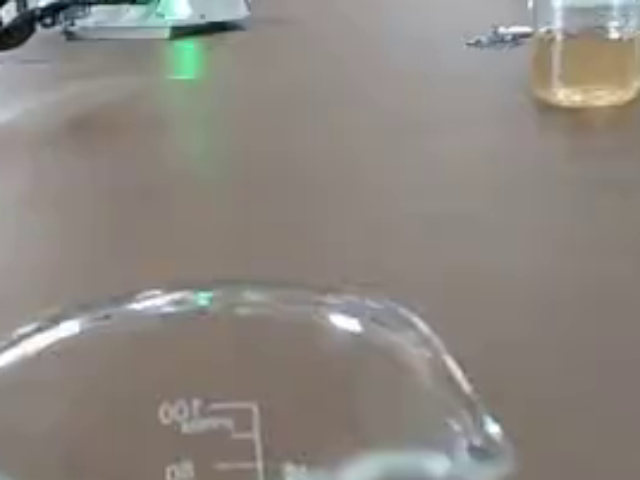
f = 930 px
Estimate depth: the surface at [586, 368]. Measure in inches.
10.3 inches
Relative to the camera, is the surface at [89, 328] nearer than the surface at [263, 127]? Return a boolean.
true
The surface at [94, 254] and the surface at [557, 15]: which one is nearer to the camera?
the surface at [94, 254]
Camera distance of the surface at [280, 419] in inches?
6.9 inches
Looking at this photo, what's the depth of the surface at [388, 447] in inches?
6.7 inches
